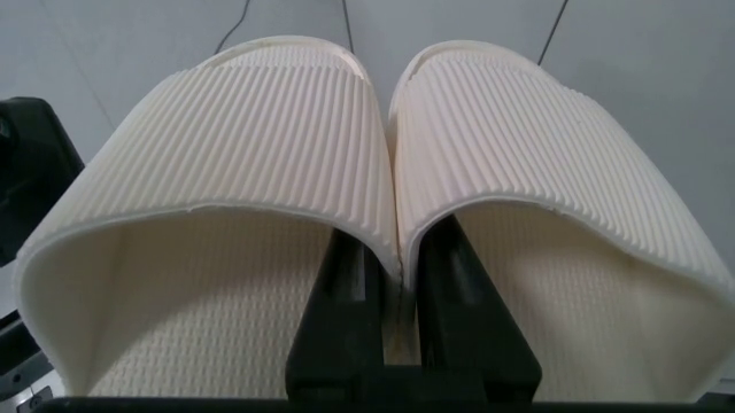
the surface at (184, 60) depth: 104.6 centimetres.
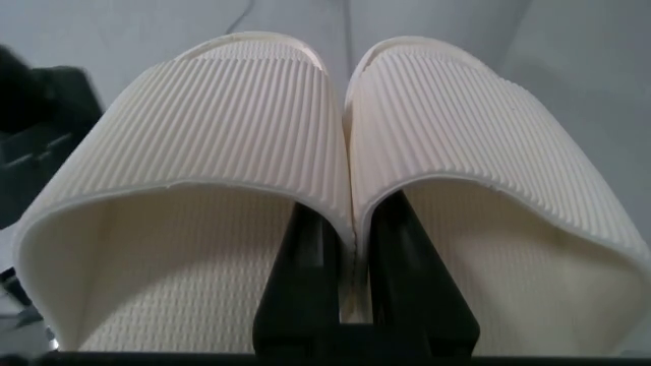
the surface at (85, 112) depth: 40.7 centimetres.
